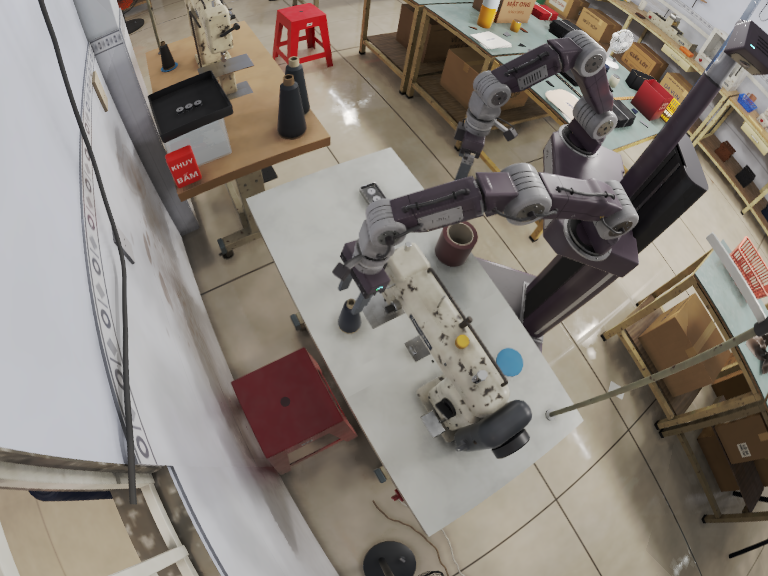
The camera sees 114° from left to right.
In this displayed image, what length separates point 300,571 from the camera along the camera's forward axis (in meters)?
0.823

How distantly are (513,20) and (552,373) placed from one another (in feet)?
6.713

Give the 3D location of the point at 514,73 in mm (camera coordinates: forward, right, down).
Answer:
(693, 273, -448)

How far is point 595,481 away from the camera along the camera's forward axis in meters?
1.551

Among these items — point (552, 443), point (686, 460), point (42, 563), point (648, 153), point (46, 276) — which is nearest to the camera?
point (46, 276)

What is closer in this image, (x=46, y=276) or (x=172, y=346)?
(x=46, y=276)

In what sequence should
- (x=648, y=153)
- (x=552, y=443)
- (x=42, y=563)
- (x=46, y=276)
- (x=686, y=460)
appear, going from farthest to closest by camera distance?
(x=686, y=460), (x=42, y=563), (x=552, y=443), (x=648, y=153), (x=46, y=276)

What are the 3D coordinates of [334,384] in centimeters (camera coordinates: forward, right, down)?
(164.9, -21.6, 42.2)

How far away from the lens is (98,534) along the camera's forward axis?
3.832 ft

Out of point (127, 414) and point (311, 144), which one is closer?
point (127, 414)

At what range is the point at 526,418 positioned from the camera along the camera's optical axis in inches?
28.51

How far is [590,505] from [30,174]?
2242mm

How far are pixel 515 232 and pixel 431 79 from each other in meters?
1.280

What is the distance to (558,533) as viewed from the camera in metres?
1.429

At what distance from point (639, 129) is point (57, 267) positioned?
7.647 ft

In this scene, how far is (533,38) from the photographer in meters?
1.902

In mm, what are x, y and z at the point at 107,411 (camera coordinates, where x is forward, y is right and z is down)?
(394, -357, 159)

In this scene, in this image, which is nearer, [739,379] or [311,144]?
[311,144]

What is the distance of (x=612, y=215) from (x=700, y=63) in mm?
3864

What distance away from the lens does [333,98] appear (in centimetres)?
248.6

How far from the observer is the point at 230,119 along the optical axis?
48.59 inches

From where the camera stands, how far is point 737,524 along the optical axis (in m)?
1.426

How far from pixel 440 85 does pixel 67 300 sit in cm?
263.3
